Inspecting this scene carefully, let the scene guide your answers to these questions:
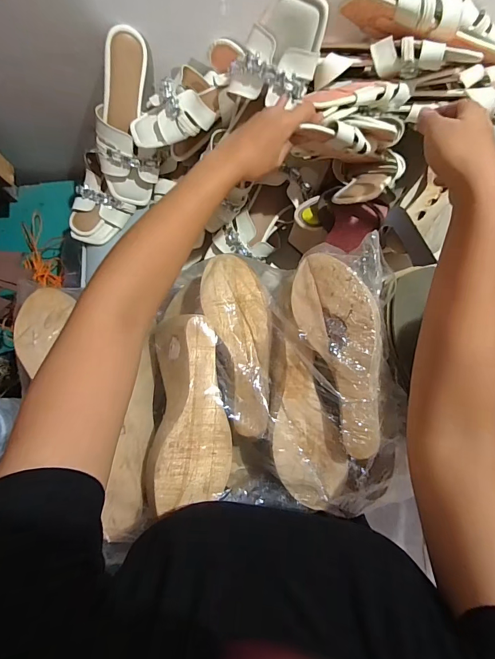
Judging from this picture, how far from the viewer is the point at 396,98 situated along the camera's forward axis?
0.474 meters

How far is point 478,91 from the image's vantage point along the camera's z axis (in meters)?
0.471

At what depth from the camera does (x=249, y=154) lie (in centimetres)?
38.3

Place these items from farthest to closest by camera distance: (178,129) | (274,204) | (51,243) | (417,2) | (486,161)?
(51,243)
(274,204)
(178,129)
(417,2)
(486,161)

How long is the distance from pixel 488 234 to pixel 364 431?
197mm

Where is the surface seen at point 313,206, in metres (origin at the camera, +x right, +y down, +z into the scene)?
(0.097, -0.183, 0.521)

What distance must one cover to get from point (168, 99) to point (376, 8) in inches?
11.57

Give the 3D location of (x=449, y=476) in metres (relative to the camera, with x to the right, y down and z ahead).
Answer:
(0.152, 0.111, 0.264)

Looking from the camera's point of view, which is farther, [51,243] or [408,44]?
[51,243]

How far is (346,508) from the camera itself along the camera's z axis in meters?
0.367

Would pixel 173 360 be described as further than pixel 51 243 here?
No

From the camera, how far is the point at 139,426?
1.176ft

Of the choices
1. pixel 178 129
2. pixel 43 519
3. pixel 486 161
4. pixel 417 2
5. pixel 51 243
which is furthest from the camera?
pixel 51 243

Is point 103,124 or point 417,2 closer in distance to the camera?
point 417,2

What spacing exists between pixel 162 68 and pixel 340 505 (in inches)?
26.66

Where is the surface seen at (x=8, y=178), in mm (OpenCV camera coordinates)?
(-454, -288, 665)

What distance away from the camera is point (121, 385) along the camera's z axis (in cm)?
28.6

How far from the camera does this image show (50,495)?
1.066ft

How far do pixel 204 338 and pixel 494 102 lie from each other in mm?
498

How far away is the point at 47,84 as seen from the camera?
584mm

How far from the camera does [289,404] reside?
0.373 meters

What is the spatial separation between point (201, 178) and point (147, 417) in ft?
0.843

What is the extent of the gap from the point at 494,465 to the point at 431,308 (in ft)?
0.431
